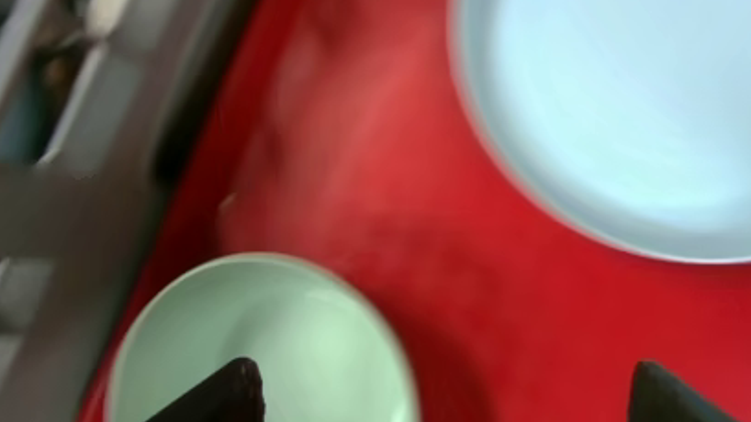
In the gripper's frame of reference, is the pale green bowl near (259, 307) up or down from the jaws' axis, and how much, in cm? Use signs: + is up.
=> -8.7
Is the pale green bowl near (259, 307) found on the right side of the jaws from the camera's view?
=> No.
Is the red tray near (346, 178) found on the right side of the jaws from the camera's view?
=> No.
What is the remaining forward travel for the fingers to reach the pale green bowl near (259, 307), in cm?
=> 13.3
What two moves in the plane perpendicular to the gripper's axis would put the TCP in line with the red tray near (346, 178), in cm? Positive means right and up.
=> (-4.4, -4.1)
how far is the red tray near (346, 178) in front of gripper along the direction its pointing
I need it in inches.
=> 6.4
